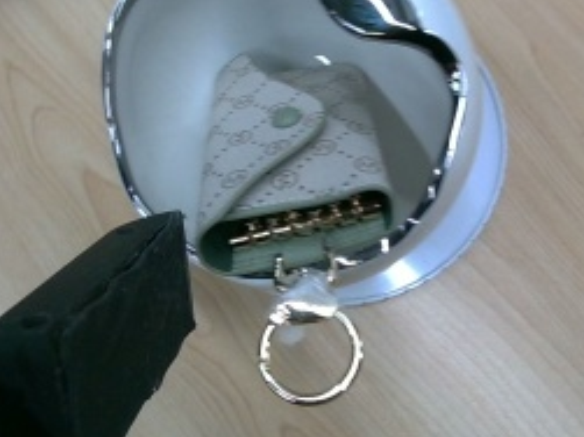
Question: What's the distance from my viewpoint to the spot at pixel <566, 375> in cm?
Answer: 22.7

Question: nearer the camera? the spot at pixel <77, 310> or the beige patterned key case seen at <287, 159>
Answer: spot at pixel <77, 310>

Question: How far into the scene is the dish seen at <117, 96>, counting from the camera in cm?
Answer: 19.0

Question: What's the distance to the spot at pixel <150, 101> from the camera position in cm?
Answer: 20.1

Question: How much distance separates the camera from the spot at pixel <357, 131> in cm?
Answer: 17.4

Question: Length of the straight line joining the spot at pixel <575, 159> and the dish seen at <117, 96> in cm?
Answer: 22.1

Question: what is distance of the spot at pixel <364, 175> to the camera
Give it in cm.
Answer: 15.7

